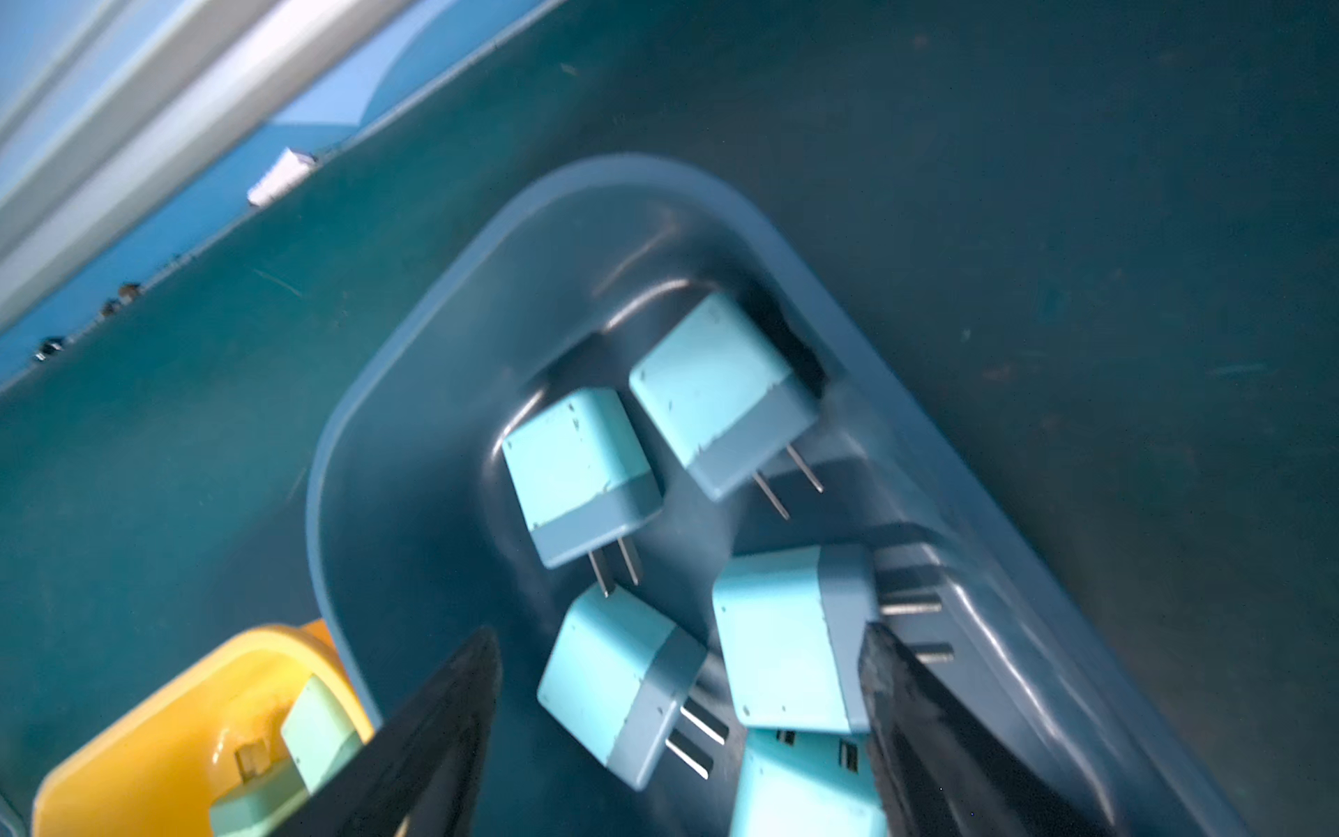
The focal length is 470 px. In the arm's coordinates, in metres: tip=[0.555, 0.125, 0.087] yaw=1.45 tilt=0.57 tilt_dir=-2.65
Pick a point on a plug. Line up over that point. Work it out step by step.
Plug: at (727, 402)
Spot straight below the gripper: (736, 589)
Offset right in the picture ≈ -0.002 m
Offset up in the picture ≈ 0.049 m
Picture right, in the arm's axes = (cos(yaw), sin(yaw)) = (cos(1.45), sin(1.45)) = (0.121, 0.993)
Picture up, in the arm's axes = (-sin(yaw), cos(yaw)) = (-0.993, 0.121)
Move = offset right × picture right + offset up × picture up = -0.002 × (0.121, 0.993) + 0.049 × (-0.993, 0.121) = (-0.049, 0.004) m
New position = tip + move = (0.555, 0.125) + (-0.049, 0.004) = (0.506, 0.129) m
Length of the move = √((-0.049)² + 0.004²) = 0.049 m
Lined up before moving (within 0.02 m)? 0.049 ≥ 0.02, so no
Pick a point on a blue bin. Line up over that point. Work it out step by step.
Blue bin: at (388, 530)
Spot straight below the gripper: (736, 589)
Offset right in the picture ≈ -0.114 m
Offset up in the picture ≈ 0.008 m
Picture right, in the arm's axes = (cos(yaw), sin(yaw)) = (cos(1.45), sin(1.45)) = (0.121, 0.993)
Picture up, in the arm's axes = (-sin(yaw), cos(yaw)) = (-0.993, 0.121)
Move = offset right × picture right + offset up × picture up = -0.114 × (0.121, 0.993) + 0.008 × (-0.993, 0.121) = (-0.022, -0.112) m
New position = tip + move = (0.555, 0.125) + (-0.022, -0.112) = (0.533, 0.013) m
Length of the move = √((-0.022)² + (-0.112)²) = 0.114 m
Lined up before moving (within 0.02 m)? 0.114 ≥ 0.02, so no
